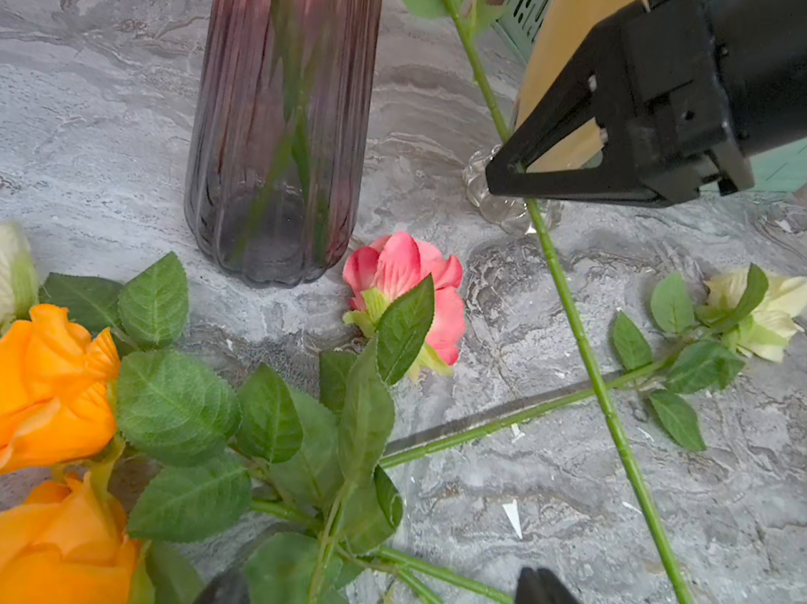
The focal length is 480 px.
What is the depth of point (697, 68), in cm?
15.0
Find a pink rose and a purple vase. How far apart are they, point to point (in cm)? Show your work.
Pink rose: at (387, 268), depth ≈ 26.6 cm
Purple vase: at (281, 116), depth ≈ 21.6 cm
Offset in the image plane ≈ 7.6 cm
Depth offset = 26.6 - 21.6 = 5.0 cm
Total distance = √(offset in the image plane² + depth offset²) = √(7.6² + 5.0²) = 9.1 cm
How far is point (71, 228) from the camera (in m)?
0.280
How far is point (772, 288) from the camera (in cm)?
38.5
